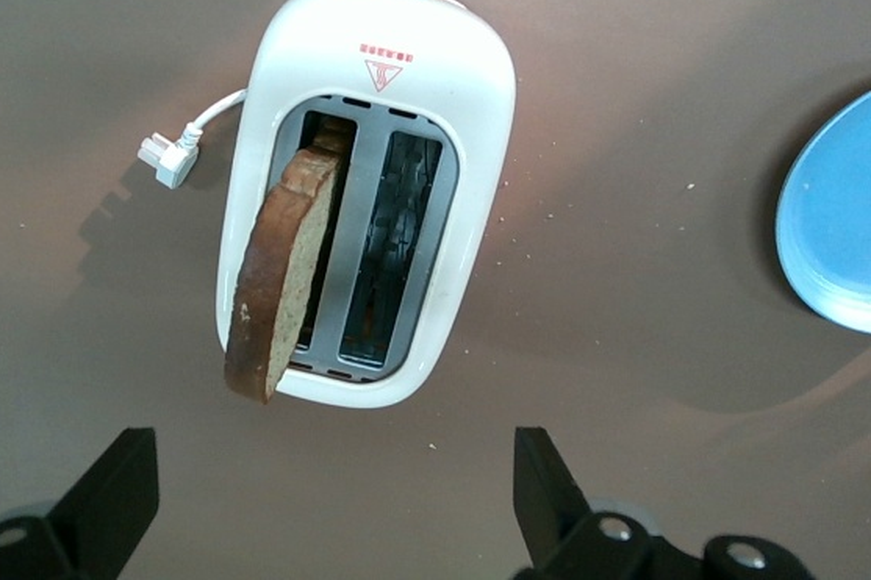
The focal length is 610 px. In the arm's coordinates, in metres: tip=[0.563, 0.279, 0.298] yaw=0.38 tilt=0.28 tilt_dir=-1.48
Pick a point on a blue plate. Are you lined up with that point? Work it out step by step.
Blue plate: at (824, 208)
Going straight down, the gripper lands at: (379, 229)
Gap right in the picture ≈ 0.314 m
Gap up in the picture ≈ -0.041 m, ignoring height (the point only appears above the landing spot because of the viewpoint)
Picture right, in the arm's axes = (cos(yaw), sin(yaw)) = (cos(0.38), sin(0.38)) = (0.929, 0.371)
Picture up, in the arm's axes = (-sin(yaw), cos(yaw)) = (-0.371, 0.929)
Move = gap right · picture right + gap up · picture up = 0.314 · (0.929, 0.371) + (-0.041) · (-0.371, 0.929) = (0.307, 0.078) m
New position = tip + move = (0.563, 0.279) + (0.307, 0.078) = (0.870, 0.357) m
Distance to move = √(0.307² + 0.078²) = 0.317 m
Lined up (within 0.02 m)? 0.317 ≥ 0.02, so no
